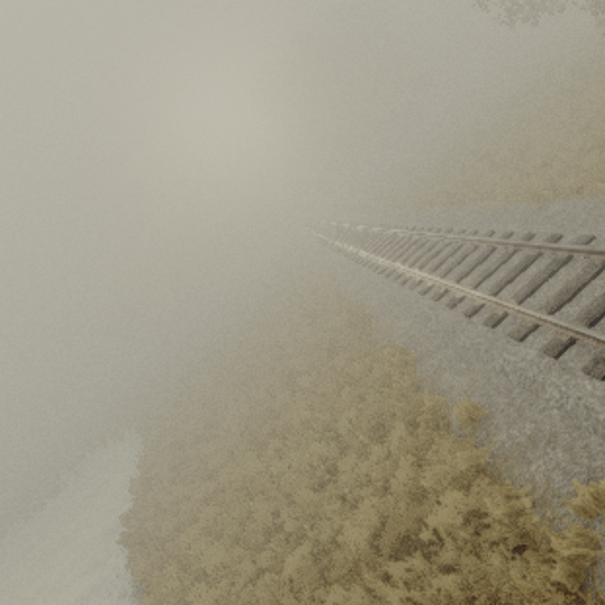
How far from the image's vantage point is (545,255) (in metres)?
12.6

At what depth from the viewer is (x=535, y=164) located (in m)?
20.5

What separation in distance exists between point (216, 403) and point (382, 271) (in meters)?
10.3

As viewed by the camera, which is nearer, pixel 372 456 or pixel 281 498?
pixel 372 456

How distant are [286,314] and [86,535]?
1408 cm

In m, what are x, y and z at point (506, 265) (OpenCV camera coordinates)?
(4.40, -0.88, 13.80)

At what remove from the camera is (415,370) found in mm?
13556

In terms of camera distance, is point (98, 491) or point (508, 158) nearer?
point (508, 158)

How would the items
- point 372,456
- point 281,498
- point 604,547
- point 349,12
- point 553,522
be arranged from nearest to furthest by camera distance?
point 604,547 → point 553,522 → point 372,456 → point 281,498 → point 349,12

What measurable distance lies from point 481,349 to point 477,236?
6622mm

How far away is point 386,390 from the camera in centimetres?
1376

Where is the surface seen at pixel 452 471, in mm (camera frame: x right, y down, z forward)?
(2043, 2272, 9137)

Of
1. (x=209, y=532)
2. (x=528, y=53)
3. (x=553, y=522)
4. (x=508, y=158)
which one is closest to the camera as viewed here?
(x=553, y=522)

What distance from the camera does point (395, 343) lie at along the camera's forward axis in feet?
51.8

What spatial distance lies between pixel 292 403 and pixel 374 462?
7187mm

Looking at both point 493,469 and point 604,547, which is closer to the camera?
point 604,547

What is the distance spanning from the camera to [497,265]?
14.0 meters

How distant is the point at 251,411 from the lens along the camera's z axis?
20841 mm
